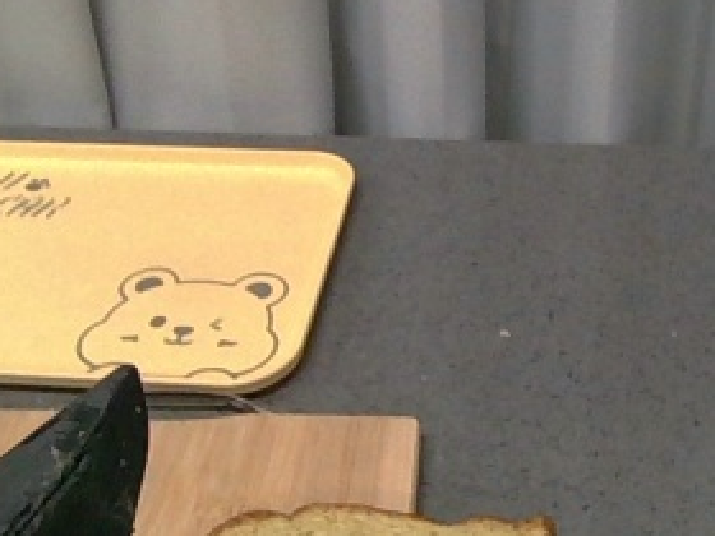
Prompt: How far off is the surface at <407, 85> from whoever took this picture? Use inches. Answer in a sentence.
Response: Along the camera's viewing axis, the surface at <407, 85> is 28.1 in out.

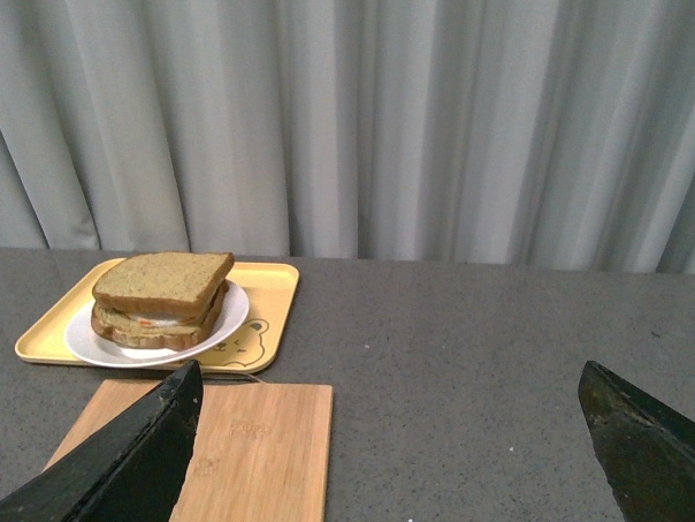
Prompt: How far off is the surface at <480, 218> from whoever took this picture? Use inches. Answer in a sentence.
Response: Along the camera's viewing axis, the surface at <480, 218> is 27.5 in out.

